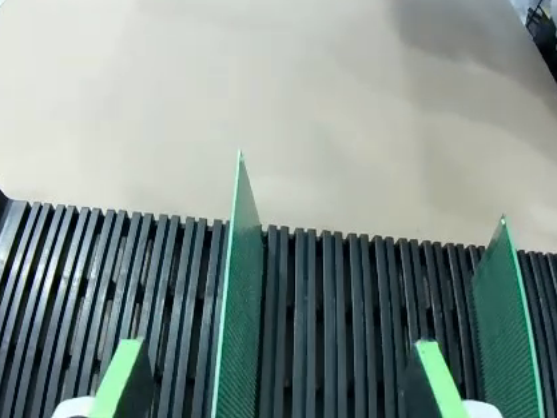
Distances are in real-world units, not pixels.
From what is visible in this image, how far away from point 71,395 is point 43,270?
0.240 ft

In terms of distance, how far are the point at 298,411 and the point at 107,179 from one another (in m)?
0.193

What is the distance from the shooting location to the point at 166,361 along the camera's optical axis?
22.6 centimetres

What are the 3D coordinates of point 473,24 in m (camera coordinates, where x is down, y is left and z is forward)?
(-0.209, -0.221, 0.484)

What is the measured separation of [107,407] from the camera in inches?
3.82

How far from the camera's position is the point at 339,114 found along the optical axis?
0.367m

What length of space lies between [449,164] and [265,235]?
165mm

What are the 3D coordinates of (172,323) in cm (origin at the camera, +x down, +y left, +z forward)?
(5.9, 5.4, 23.7)

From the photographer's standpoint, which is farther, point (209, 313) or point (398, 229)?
point (398, 229)

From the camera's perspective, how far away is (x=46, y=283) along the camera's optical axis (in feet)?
0.777

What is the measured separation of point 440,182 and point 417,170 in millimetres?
19

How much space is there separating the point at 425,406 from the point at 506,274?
0.124m

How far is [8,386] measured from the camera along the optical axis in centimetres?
20.3

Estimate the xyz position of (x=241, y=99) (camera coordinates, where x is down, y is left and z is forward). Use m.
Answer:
(-0.085, 0.029, 0.363)

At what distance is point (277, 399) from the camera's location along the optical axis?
22.2cm

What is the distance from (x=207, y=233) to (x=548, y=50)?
0.496 meters

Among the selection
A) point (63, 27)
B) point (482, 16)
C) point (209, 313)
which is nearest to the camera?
point (209, 313)

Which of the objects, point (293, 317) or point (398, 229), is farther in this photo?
point (398, 229)

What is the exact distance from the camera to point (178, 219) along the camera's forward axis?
0.271 meters

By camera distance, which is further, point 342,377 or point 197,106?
point 197,106

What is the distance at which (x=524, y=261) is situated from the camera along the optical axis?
284 millimetres

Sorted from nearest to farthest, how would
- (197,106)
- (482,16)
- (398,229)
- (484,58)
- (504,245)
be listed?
(504,245) → (398,229) → (197,106) → (484,58) → (482,16)

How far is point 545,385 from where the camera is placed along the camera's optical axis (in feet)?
0.778
